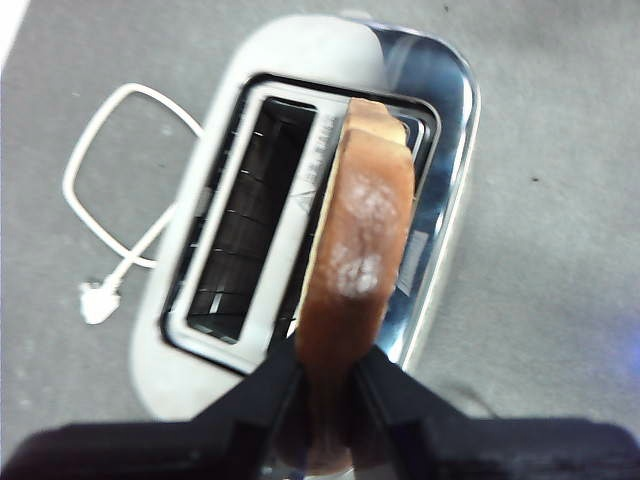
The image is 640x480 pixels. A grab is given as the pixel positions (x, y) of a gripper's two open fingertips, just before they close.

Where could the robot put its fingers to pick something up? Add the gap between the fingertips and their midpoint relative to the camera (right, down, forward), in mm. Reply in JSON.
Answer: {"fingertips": [[78, 295], [127, 293]], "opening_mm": 61, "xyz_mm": [-240, 58, 486]}

